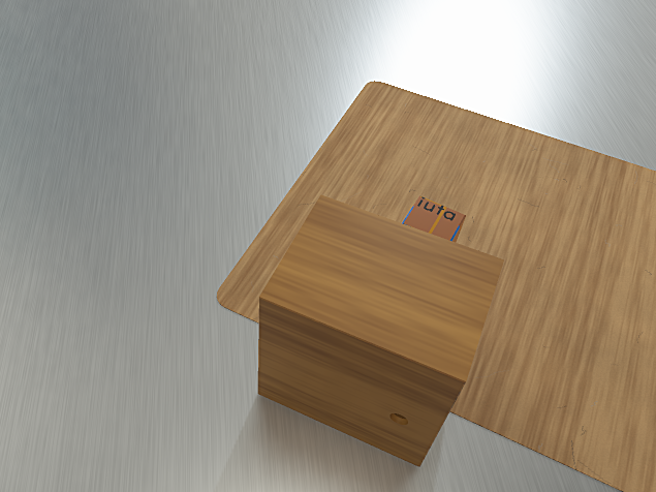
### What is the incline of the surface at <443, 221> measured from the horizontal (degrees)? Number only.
0

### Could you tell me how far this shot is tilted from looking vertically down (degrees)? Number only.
40

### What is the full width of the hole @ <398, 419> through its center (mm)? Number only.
9

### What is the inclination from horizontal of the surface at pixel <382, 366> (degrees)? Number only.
90

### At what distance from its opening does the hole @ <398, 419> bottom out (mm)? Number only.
3

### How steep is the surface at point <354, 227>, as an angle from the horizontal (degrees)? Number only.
0

